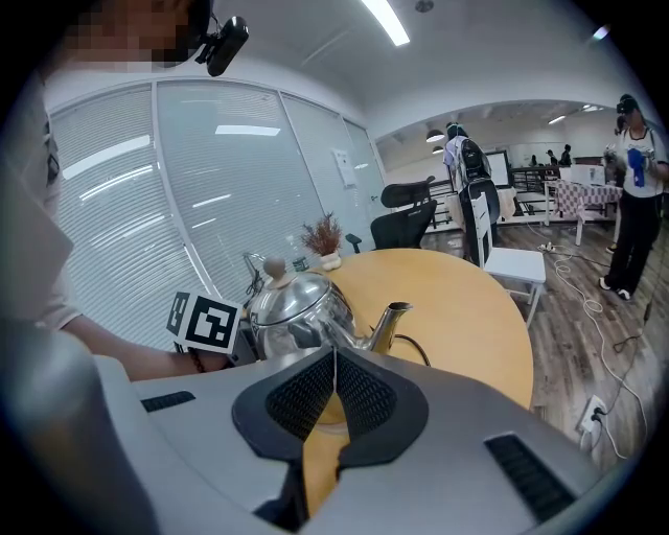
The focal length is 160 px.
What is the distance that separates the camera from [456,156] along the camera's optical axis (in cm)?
115.7

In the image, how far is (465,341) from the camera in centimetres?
21.4

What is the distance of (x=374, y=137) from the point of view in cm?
245.9

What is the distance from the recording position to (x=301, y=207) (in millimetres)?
1214

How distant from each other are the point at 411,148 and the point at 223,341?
4.51m

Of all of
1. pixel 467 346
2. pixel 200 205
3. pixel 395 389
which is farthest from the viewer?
pixel 200 205

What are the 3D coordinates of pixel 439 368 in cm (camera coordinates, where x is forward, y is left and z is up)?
(19.7, -16.2, -15.5)

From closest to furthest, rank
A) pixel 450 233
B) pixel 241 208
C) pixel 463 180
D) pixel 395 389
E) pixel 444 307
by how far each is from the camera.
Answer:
pixel 395 389
pixel 444 307
pixel 241 208
pixel 463 180
pixel 450 233

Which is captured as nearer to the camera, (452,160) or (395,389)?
(395,389)

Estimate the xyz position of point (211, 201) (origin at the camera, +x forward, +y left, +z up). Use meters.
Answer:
(0.713, 0.697, 0.381)

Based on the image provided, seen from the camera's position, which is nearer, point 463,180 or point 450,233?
point 463,180

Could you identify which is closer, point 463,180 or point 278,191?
point 278,191

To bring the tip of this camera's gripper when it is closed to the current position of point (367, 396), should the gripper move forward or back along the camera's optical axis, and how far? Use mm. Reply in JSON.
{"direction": "back", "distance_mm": 36}

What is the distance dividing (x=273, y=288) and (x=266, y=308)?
22 mm

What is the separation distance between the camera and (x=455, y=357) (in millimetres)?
199

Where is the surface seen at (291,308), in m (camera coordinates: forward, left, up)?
(0.140, 0.041, -0.037)

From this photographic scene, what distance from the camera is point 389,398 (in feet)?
0.19

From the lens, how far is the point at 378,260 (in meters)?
0.69

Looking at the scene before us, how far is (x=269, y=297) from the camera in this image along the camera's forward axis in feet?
0.50

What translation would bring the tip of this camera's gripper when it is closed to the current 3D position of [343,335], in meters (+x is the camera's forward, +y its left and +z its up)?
(0.034, -0.014, -0.010)

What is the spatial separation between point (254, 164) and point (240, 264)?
69.7 centimetres

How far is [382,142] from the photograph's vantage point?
289.0 centimetres

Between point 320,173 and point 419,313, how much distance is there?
59.79 inches

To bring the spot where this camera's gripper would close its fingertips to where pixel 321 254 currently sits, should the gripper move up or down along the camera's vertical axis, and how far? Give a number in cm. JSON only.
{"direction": "up", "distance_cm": 12.3}

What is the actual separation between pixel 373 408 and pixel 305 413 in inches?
1.53

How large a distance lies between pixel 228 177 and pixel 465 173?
1.95m

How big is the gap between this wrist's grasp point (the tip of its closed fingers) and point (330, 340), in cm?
3.2
